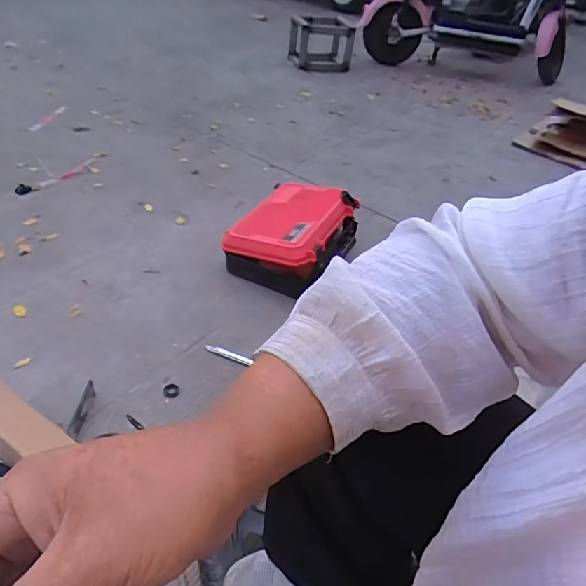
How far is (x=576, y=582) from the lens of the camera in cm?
22.8

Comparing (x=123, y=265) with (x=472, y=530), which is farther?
(x=123, y=265)

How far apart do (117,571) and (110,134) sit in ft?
5.972

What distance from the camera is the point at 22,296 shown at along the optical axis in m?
1.052

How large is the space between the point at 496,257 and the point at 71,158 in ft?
5.423

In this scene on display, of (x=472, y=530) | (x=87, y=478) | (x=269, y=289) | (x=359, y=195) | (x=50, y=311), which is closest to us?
(x=87, y=478)

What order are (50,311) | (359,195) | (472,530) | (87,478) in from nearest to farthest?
(87,478), (472,530), (50,311), (359,195)

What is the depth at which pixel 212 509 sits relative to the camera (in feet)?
0.599

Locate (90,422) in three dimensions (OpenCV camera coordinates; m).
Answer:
(-0.365, 0.233, 0.835)

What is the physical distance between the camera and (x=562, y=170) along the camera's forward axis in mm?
2113

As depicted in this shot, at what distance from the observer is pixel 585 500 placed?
211 mm

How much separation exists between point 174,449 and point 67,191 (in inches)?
57.56

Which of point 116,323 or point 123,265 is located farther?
point 123,265

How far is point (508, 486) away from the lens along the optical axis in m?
0.259

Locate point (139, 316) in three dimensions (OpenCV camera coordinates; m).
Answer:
(-0.356, 0.054, 1.071)

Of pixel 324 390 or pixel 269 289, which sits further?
pixel 269 289

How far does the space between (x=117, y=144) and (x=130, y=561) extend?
1735 mm

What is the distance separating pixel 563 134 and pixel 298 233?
191.6cm

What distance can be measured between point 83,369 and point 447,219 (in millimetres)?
835

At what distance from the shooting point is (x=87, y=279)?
113.8 centimetres

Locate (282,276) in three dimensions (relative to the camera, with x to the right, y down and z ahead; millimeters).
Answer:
(-25, -41, 1153)

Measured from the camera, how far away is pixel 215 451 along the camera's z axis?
7.53 inches

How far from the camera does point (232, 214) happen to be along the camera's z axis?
1.435 m
